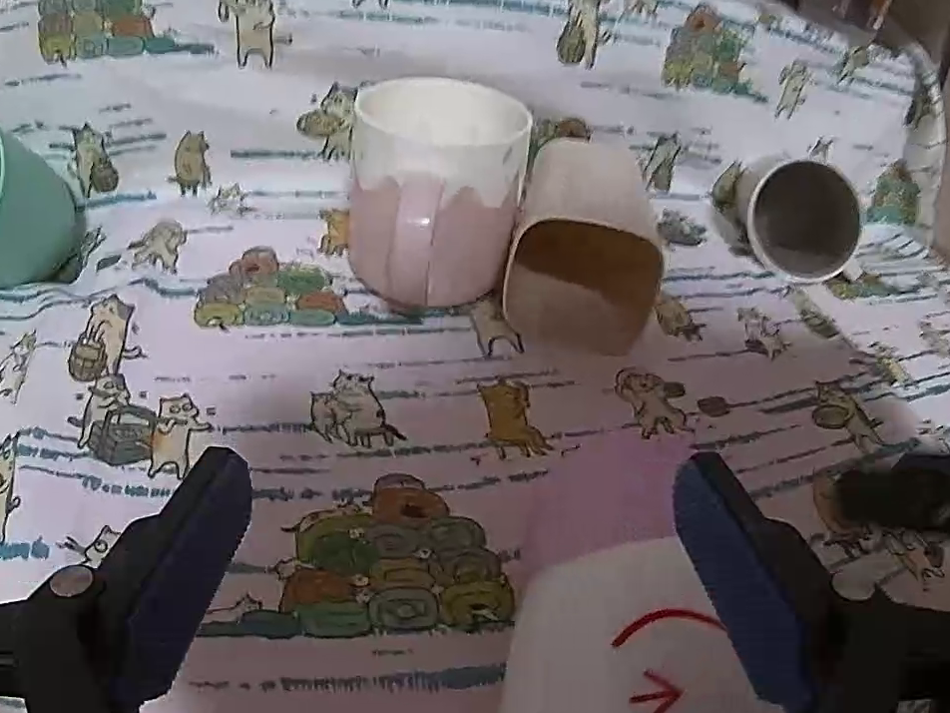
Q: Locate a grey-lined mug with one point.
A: (800, 218)
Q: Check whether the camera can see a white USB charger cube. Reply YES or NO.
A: NO
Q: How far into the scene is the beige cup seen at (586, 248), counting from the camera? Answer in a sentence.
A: The beige cup seen at (586, 248) lies at roughly 27 cm from the camera.
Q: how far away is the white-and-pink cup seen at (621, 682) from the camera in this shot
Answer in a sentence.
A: The z-distance from the camera to the white-and-pink cup seen at (621, 682) is 14 cm.
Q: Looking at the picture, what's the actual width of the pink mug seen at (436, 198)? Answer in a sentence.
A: Edge to edge, the pink mug seen at (436, 198) spans 8 cm.
